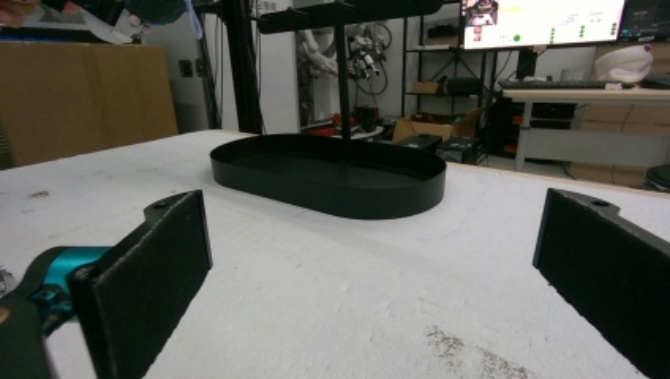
Query: Tell me the distance between the camera and point <457, 201>. I need it in m. No need to be exact.
Result: Roughly 0.3 metres.
Query: What's the depth of point <419, 142> in this frame (m)? No need to be exact.
Result: The depth is 1.8 metres.
Query: Relative to the camera, is point <427, 105> nearer than point <495, 141>?
Result: no
Query: Find the distance between point <402, 43> and the camera. I need it in m. No need to be exact.
Result: Roughly 3.2 metres.
Query: What's the range from the camera to point <329, 62> (m)? No need to be exact.
Result: 2.8 metres.
Query: What depth does the camera see point <301, 198> at (m)? No need to be exact.
Result: 0.3 metres from the camera.
